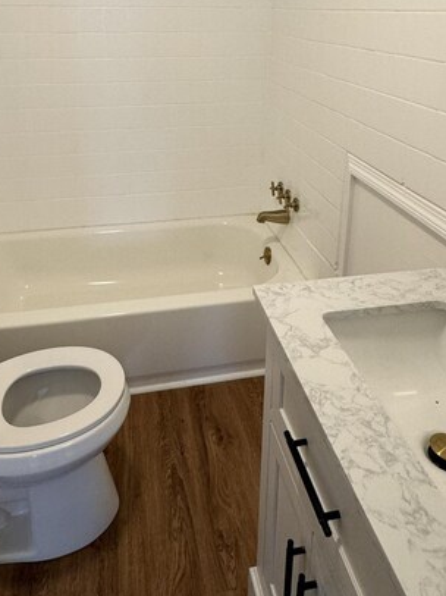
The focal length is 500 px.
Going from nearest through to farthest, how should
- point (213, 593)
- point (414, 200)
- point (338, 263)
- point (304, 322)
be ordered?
point (304, 322) → point (414, 200) → point (213, 593) → point (338, 263)

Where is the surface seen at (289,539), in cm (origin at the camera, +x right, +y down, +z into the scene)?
(12, 40, 104)

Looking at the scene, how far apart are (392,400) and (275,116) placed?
1.65 m

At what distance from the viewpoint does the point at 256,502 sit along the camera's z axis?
171 cm

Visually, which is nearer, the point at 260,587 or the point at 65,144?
the point at 260,587

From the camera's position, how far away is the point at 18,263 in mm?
2425

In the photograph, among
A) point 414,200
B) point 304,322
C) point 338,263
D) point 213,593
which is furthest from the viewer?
point 338,263

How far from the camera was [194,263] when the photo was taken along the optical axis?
2611 mm

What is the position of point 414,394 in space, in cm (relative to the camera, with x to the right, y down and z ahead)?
(35, 16, 101)

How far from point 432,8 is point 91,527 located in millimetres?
1633

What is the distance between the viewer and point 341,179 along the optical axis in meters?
1.70

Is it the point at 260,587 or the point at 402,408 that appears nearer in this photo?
the point at 402,408

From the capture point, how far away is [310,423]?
2.86 feet

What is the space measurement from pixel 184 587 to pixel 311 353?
0.94 m

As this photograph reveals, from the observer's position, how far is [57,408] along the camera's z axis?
1.64 meters

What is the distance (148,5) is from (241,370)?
5.34 ft

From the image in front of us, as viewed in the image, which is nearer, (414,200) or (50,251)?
(414,200)

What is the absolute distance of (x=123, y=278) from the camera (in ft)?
8.38

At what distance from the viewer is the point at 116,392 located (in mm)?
1486

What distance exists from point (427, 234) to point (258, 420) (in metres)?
1.01

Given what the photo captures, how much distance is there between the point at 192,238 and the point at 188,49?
938mm

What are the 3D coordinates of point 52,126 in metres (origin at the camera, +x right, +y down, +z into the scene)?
(-0.79, -0.80, 2.20)

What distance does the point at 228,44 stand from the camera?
7.15 feet
